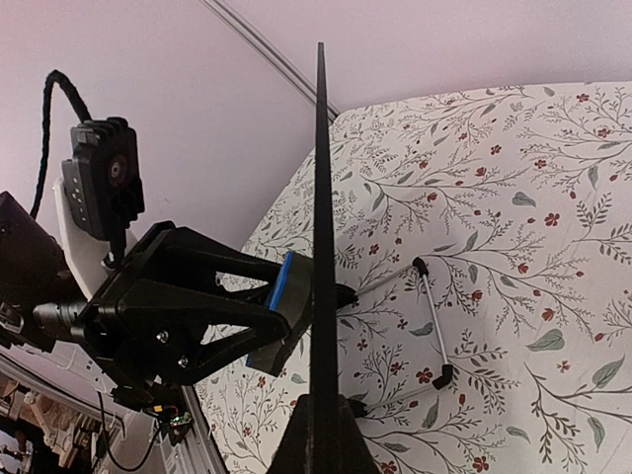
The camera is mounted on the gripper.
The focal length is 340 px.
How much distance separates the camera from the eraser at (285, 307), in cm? It's 14.7 centimetres away.
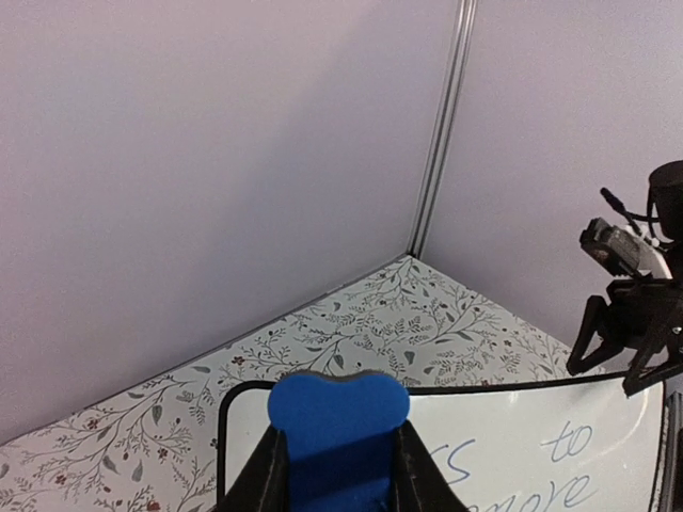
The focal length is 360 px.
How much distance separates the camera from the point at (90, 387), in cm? It's 39.5 centimetres away.
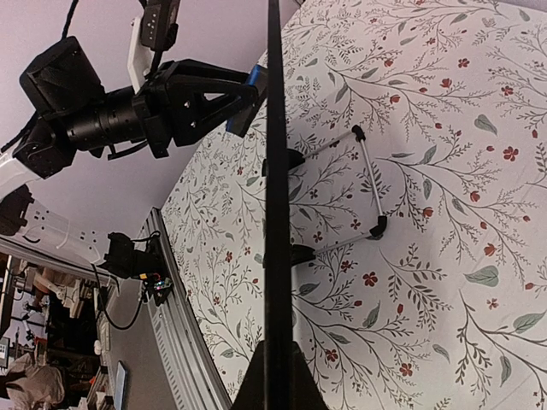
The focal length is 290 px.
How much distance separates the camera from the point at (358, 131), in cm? It's 36.9 centimetres away.
